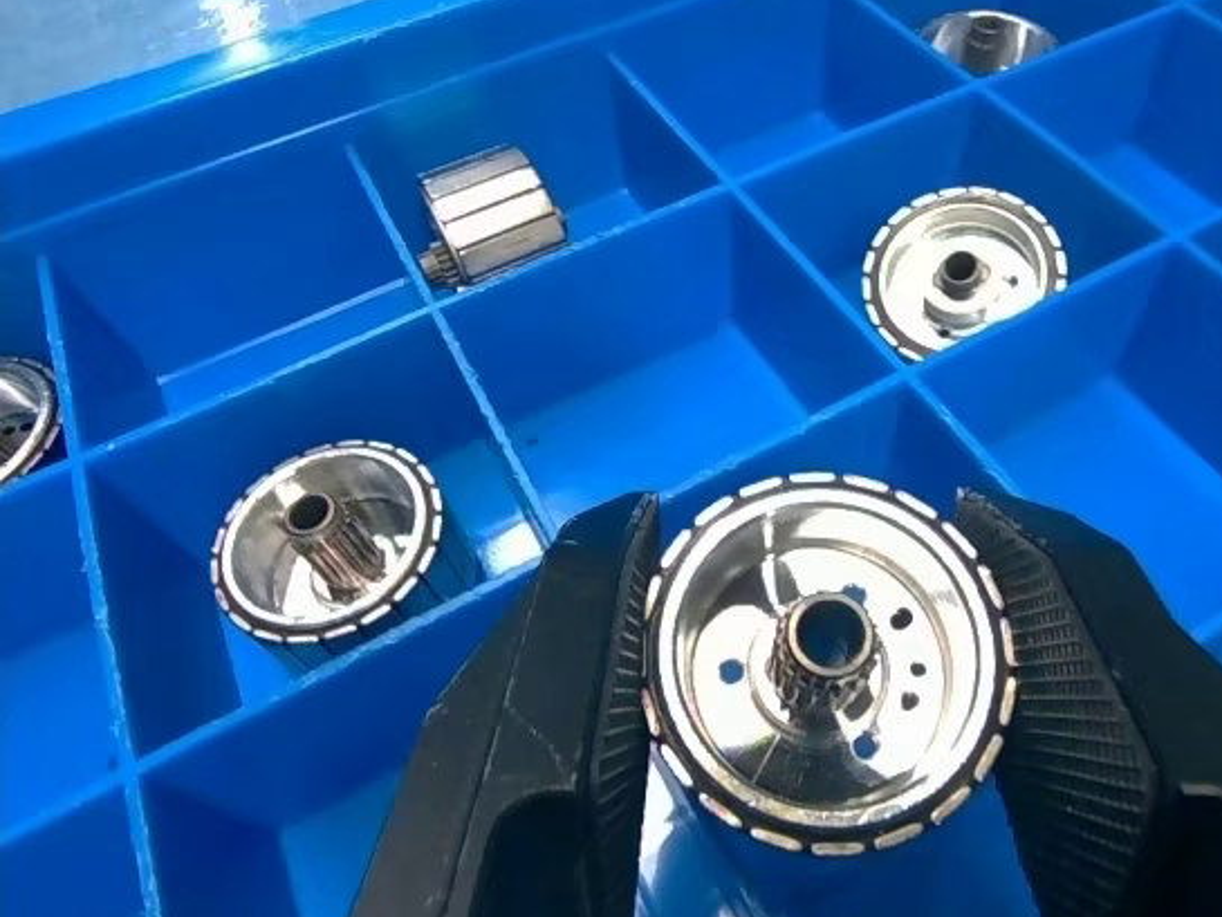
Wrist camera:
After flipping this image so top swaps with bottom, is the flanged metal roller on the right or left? Right
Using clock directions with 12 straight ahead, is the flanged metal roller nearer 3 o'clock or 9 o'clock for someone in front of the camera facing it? 9 o'clock
